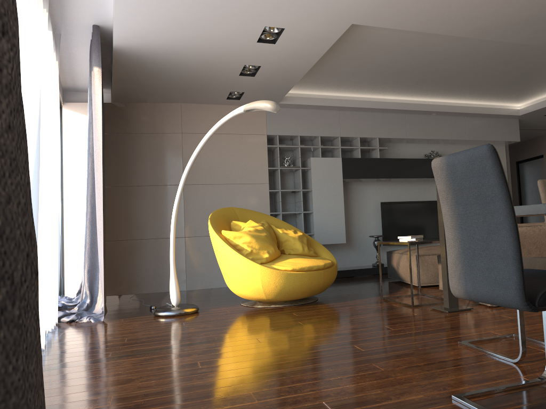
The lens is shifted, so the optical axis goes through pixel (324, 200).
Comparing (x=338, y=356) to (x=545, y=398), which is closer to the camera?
(x=545, y=398)

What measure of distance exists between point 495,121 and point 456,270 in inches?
272

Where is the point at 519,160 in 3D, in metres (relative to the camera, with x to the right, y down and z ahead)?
(4.50, -0.92, 10.82)

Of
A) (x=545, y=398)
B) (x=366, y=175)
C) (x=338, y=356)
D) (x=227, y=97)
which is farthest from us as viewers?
(x=366, y=175)

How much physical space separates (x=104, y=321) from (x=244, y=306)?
4.03 feet

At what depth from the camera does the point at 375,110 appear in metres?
7.20

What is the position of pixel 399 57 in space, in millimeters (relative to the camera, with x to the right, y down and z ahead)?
(884, -1677, 5511)

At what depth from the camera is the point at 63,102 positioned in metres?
6.09

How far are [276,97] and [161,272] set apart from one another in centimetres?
275

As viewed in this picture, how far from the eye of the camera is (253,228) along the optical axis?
15.1 ft

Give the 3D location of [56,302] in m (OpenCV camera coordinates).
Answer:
(-2.29, 0.88, 4.01)

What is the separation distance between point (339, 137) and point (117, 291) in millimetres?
3718

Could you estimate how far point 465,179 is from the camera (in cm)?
170

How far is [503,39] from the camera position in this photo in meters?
4.65

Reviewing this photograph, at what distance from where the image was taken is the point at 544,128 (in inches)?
363

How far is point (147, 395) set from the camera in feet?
6.88

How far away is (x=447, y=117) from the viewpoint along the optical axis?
7.76 meters

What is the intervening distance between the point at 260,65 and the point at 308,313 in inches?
106

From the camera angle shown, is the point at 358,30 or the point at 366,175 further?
the point at 366,175

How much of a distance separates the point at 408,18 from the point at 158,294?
170 inches

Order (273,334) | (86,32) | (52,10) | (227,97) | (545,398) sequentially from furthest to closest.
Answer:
(227,97) > (86,32) > (52,10) > (273,334) > (545,398)

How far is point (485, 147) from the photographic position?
1582 mm

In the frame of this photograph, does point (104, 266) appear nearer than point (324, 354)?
No
